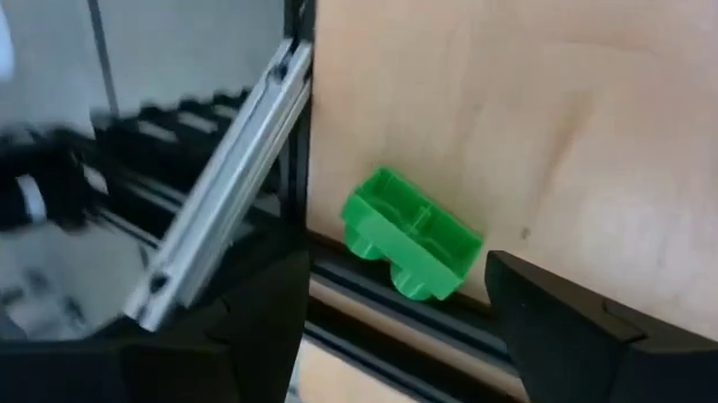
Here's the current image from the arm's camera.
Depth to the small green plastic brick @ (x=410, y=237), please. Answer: About 16.5 centimetres
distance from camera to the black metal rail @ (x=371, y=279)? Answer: About 20.3 centimetres
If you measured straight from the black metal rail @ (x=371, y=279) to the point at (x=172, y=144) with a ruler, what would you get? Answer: About 20.0 centimetres
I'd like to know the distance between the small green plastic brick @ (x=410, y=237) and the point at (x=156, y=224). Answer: About 21.6 centimetres
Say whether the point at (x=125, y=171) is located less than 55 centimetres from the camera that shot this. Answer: Yes
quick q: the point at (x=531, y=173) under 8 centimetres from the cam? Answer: No
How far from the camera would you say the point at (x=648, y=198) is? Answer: About 13.7 centimetres
